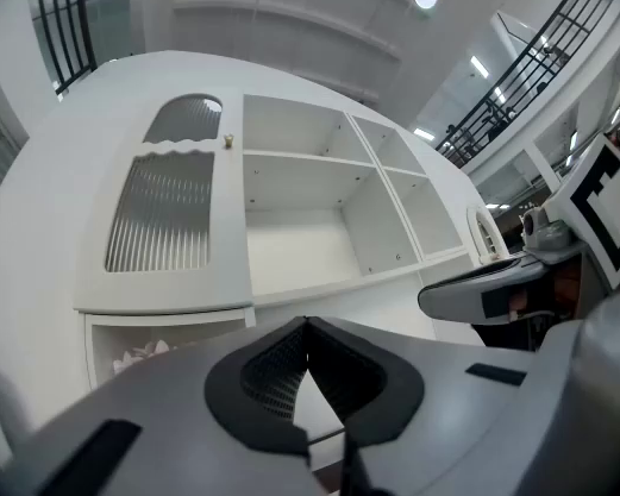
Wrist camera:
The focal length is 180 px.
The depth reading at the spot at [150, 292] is 202 mm.
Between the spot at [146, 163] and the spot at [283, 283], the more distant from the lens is the spot at [283, 283].
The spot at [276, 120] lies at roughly 566 mm from the camera.
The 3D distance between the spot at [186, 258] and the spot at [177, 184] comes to 149 mm.
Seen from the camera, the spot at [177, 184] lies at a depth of 277 mm.
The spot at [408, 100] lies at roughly 2913 mm from the camera.
